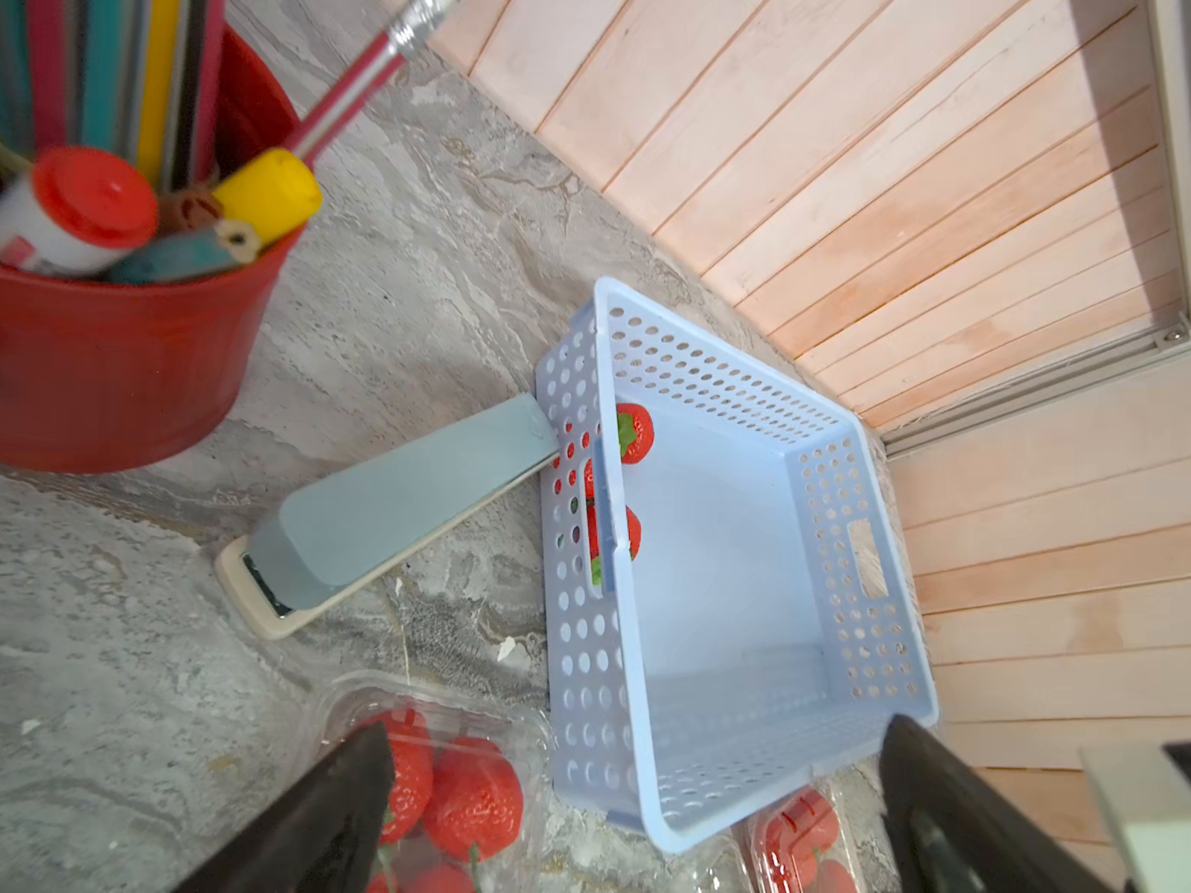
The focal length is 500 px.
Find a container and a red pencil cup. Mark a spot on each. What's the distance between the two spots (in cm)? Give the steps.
Container: pixel (738, 661), depth ≈ 37.4 cm
Red pencil cup: pixel (82, 376), depth ≈ 12.4 cm
Offset in the image plane ≈ 26.9 cm
Depth offset = 37.4 − 12.4 = 25.0 cm
Total distance = √(offset in the image plane² + depth offset²) = √(26.9² + 25.0²) = 36.7 cm
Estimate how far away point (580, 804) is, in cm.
23.2
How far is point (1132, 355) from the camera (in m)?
0.64
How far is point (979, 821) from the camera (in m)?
0.07
